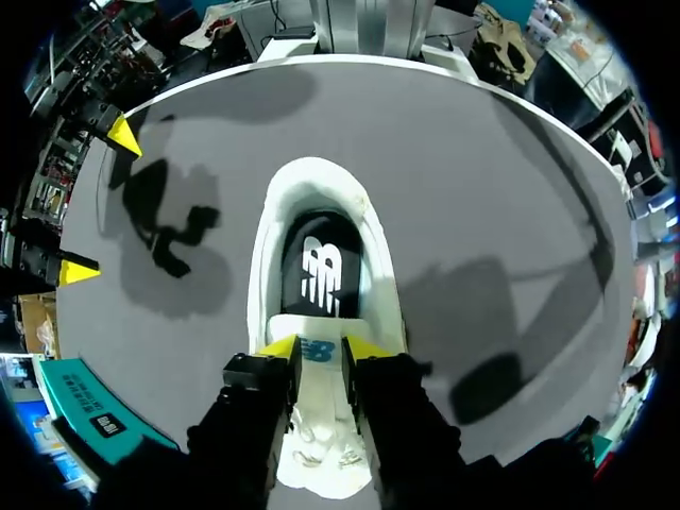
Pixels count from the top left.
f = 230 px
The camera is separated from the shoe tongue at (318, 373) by 0.11 meters.
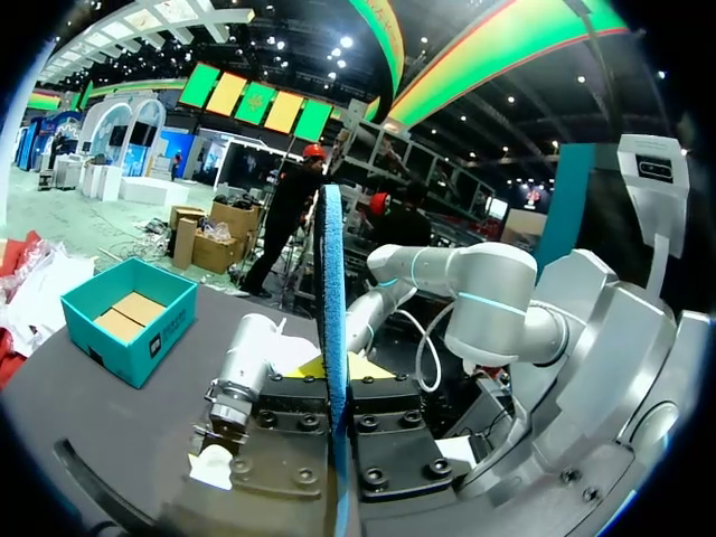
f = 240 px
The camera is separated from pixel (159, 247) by 2.55 meters.
